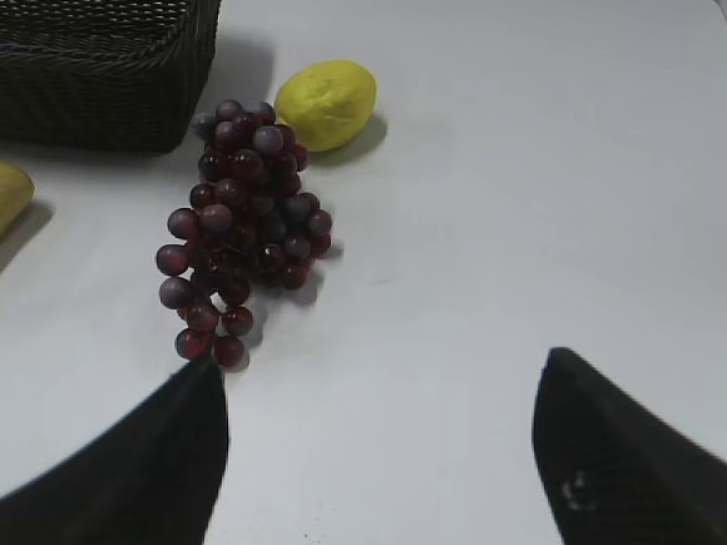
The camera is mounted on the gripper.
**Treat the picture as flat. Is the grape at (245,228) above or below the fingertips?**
above

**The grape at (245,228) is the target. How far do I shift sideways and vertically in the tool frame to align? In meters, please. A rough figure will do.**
left: 0.08 m, down: 0.05 m

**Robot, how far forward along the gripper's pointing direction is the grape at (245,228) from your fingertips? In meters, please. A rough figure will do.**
0.24 m

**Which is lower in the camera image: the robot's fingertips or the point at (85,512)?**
the point at (85,512)

